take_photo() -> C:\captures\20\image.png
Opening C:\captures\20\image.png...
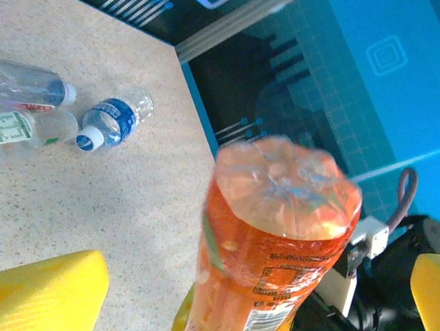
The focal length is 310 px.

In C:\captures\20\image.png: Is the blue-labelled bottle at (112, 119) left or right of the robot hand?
Left, I think.

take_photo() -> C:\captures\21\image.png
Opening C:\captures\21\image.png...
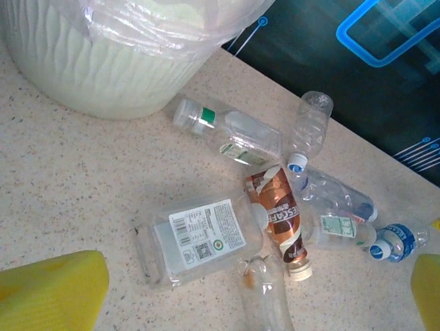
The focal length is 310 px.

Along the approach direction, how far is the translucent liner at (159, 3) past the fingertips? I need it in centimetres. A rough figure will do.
About 19 centimetres, forward only.

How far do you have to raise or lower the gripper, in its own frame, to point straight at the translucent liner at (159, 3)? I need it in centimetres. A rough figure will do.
That's 7 centimetres up, gripper frame.

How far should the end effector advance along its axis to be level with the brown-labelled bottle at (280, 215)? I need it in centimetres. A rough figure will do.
The brown-labelled bottle at (280, 215): 27 centimetres.

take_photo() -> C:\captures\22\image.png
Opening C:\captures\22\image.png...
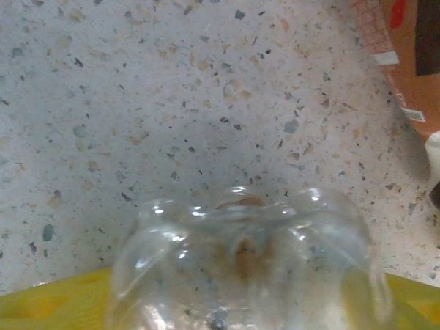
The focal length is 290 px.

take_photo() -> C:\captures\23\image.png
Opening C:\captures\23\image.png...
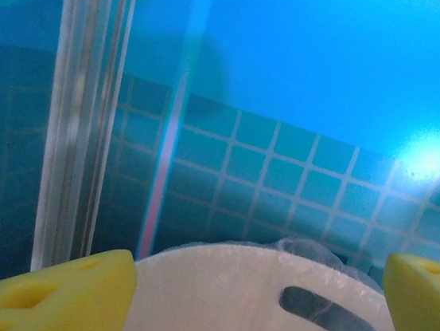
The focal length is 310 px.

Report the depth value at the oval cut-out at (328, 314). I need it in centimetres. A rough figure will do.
The depth is 27 centimetres.

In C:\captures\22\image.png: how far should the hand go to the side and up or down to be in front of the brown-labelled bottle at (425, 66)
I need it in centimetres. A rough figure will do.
Shift it 4 centimetres right and 7 centimetres up.

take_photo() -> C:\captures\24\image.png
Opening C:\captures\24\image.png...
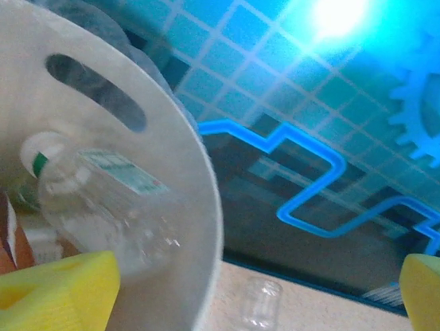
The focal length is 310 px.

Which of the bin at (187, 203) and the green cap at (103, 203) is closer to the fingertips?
The bin is closer.

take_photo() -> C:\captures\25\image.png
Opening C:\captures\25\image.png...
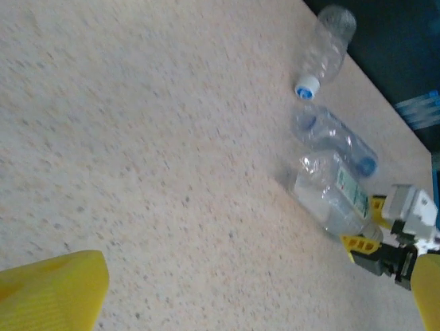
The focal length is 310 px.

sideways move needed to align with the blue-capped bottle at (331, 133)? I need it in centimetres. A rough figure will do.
Just about 10 centimetres right.

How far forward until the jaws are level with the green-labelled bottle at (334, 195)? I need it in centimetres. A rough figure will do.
It's 25 centimetres.

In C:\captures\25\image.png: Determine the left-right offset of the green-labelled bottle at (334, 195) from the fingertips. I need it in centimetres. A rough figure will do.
Looks like 9 centimetres right.

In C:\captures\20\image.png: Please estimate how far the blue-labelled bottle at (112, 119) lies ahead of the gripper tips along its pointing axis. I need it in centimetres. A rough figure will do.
Close to 34 centimetres.

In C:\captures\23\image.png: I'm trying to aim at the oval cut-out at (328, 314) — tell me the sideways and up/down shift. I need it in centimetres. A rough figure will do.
About 6 centimetres right and 17 centimetres down.

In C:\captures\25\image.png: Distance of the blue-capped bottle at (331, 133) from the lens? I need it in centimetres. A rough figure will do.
That's 44 centimetres.

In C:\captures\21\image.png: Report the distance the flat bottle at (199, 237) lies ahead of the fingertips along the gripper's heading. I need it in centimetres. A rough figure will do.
Estimated 19 centimetres.

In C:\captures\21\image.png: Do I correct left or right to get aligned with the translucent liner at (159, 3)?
Left for the translucent liner at (159, 3).

